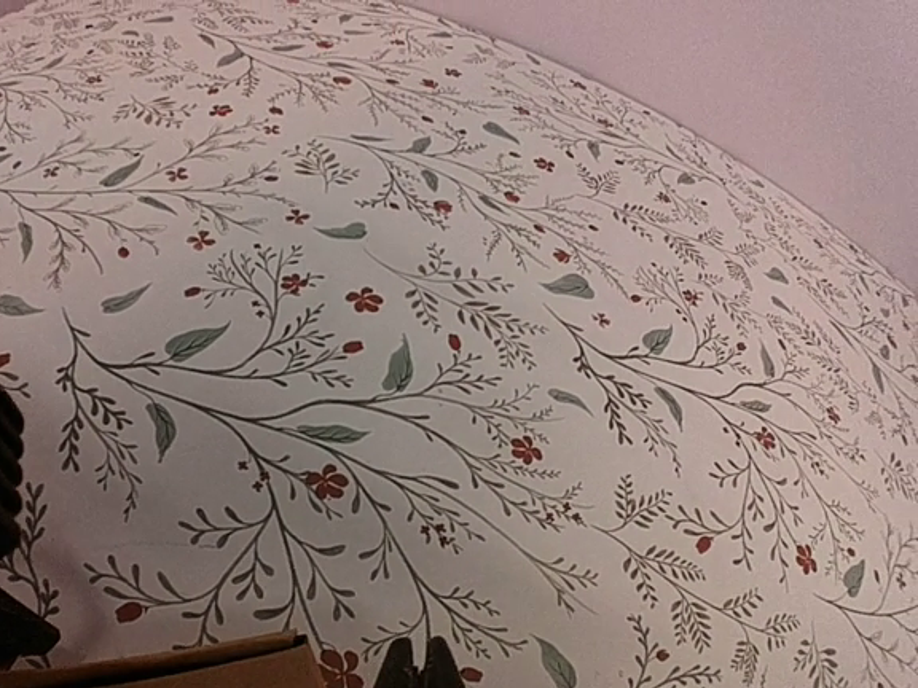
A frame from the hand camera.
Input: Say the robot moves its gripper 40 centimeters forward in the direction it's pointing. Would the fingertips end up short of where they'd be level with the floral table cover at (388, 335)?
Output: no
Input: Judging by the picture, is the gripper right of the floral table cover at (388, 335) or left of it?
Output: right
